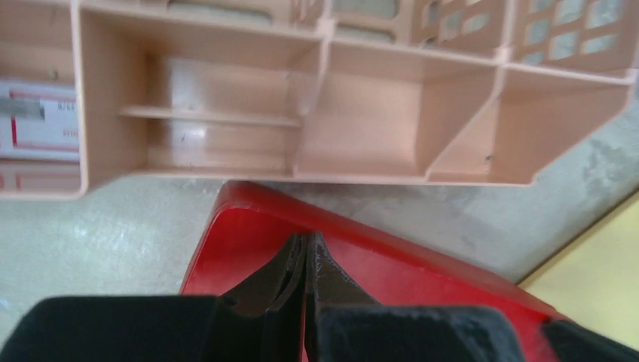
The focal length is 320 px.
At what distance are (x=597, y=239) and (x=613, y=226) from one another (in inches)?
0.76

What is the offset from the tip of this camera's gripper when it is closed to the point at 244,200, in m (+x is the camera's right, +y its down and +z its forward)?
(-0.030, -0.017, 0.004)

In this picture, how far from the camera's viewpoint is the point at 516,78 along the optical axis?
0.163m

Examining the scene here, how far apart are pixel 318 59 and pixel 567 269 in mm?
307

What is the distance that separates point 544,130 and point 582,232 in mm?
150

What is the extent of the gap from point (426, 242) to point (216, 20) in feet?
0.684

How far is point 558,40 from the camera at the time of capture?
0.671 ft

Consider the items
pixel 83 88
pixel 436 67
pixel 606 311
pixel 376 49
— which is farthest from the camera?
pixel 606 311

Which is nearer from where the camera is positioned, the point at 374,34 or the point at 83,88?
the point at 83,88

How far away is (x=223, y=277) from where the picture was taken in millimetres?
147

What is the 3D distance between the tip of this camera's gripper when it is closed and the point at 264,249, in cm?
2.1

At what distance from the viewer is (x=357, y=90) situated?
18.9 centimetres

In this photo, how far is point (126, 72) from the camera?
0.139m

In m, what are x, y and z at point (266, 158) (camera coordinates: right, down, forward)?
(-0.035, -0.015, 0.196)

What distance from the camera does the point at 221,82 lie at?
0.182 meters

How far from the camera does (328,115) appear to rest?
0.187 m

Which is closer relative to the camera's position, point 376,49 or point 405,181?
point 376,49

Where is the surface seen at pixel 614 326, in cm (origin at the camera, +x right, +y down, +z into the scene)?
(29.3, 14.3, 32.4)

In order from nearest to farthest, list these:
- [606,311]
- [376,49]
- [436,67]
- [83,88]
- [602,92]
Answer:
[83,88] → [376,49] → [436,67] → [602,92] → [606,311]

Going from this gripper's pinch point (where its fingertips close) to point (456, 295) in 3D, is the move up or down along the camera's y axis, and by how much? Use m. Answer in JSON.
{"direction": "down", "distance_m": 0.037}

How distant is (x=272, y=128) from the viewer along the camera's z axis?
0.193 metres

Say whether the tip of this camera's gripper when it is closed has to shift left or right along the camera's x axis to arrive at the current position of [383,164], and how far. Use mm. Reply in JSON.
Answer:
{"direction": "right", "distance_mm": 44}

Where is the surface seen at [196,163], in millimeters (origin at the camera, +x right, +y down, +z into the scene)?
(-74, -12, 186)

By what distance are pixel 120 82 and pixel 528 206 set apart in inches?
11.71

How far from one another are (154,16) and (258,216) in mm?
84

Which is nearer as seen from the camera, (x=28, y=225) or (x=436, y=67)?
(x=436, y=67)

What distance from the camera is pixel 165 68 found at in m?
0.173
